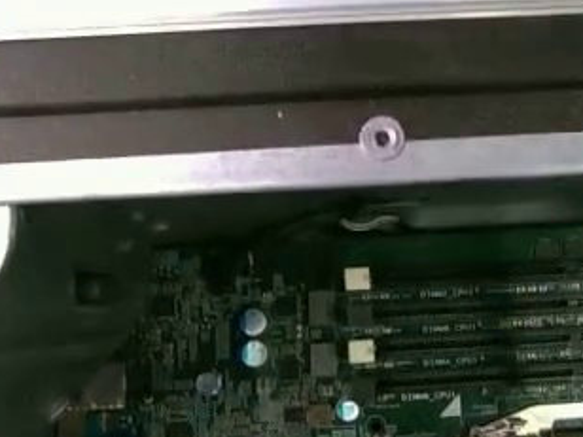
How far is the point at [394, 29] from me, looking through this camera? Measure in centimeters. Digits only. 8.4
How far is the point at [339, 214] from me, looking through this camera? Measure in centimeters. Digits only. 20.4
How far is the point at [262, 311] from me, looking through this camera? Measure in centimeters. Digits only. 23.1
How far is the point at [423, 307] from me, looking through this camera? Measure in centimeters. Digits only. 22.4
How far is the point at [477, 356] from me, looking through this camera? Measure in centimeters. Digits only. 22.2
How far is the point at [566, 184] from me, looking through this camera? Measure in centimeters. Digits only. 8.9
